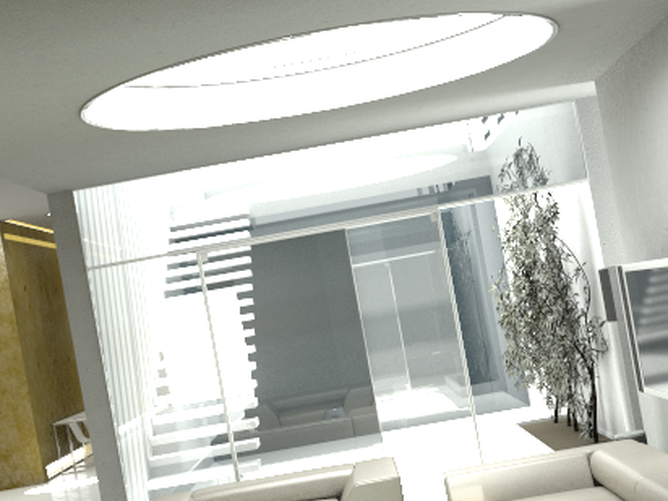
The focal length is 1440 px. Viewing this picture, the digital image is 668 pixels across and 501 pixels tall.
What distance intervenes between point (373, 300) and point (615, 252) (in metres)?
1.78

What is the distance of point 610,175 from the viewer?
1048 centimetres

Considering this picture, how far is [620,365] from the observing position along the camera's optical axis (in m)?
9.04

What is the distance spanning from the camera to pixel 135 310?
34.3ft

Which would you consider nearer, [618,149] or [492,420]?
[618,149]

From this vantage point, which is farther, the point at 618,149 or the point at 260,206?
the point at 260,206

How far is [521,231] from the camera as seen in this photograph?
12.3m

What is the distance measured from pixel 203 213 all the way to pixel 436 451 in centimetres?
242

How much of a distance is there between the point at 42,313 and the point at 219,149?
1016 cm

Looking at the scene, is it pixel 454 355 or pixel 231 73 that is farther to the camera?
pixel 454 355

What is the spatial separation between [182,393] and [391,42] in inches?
132

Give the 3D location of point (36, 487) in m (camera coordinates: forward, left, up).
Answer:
(17.24, 3.61, -2.87)

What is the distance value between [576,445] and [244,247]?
313 cm

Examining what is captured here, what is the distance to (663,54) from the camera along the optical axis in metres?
7.70

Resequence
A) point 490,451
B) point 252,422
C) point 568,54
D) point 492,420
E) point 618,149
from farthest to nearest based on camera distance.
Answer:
1. point 492,420
2. point 490,451
3. point 252,422
4. point 618,149
5. point 568,54

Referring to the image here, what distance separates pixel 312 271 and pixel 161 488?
193 cm

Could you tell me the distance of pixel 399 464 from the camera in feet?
34.0

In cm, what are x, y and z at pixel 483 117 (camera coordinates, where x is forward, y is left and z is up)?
(1050, -108, 96)

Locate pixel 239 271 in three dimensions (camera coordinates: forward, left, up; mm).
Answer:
(10437, 690, -155)

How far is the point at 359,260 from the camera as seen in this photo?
34.2ft

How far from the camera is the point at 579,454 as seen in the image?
287 inches

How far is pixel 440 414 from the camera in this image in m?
10.4

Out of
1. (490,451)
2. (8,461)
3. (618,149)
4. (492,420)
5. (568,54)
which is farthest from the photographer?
(8,461)
